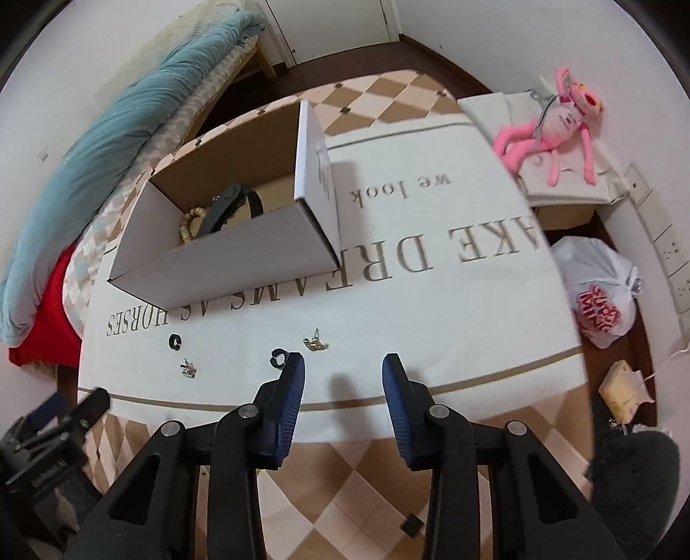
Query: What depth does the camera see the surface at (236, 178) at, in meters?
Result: Around 0.224 meters.
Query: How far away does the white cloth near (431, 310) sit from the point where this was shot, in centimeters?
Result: Around 15.2 centimeters.
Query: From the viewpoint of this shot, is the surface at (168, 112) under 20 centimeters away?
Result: No.
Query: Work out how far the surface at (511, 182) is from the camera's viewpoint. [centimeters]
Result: Around 17.1 centimeters.
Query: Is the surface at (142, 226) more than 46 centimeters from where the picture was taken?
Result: No.
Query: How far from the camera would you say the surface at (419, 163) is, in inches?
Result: Around 7.8 inches.
